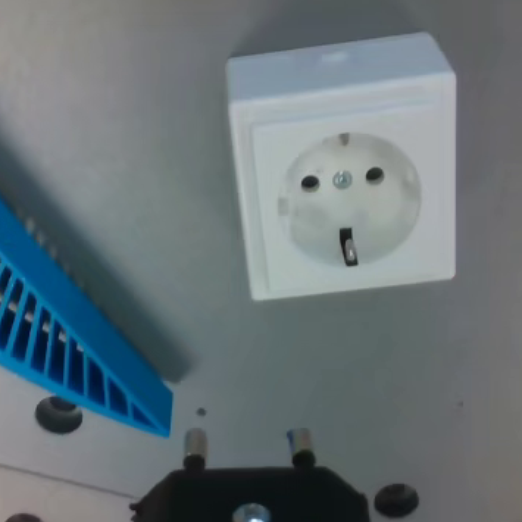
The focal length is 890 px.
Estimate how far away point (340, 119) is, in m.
0.239
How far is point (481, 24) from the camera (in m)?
0.276
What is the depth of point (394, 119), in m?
0.239
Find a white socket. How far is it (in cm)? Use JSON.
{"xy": [343, 130], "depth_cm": 24.0}
